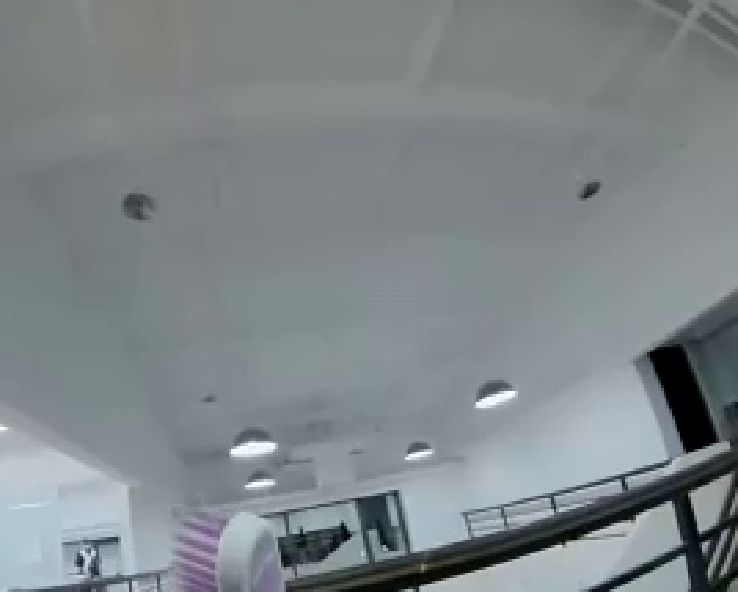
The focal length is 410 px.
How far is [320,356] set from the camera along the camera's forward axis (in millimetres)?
5240

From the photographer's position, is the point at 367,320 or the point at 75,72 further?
the point at 367,320

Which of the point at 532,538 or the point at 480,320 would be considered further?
the point at 480,320

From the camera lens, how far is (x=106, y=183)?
2.49m

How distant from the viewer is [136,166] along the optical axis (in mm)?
2503

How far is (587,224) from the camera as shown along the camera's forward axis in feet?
14.63

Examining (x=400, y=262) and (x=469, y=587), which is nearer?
(x=400, y=262)

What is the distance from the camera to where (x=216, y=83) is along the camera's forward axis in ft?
7.54

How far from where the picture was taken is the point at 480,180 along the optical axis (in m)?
3.60

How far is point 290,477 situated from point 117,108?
20.056 ft

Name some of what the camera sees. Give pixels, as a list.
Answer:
- purple toothbrush (229,579)

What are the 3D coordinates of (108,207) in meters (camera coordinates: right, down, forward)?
(-1.791, -0.709, 2.634)

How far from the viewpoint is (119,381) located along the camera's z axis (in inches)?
153.32

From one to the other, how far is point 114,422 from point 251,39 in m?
3.67

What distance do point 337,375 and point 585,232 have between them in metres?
3.55

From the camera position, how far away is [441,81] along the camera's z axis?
2.77 meters

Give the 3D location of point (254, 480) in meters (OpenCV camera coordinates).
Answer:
(-1.823, 2.992, 6.135)

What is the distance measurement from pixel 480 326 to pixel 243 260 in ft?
11.35
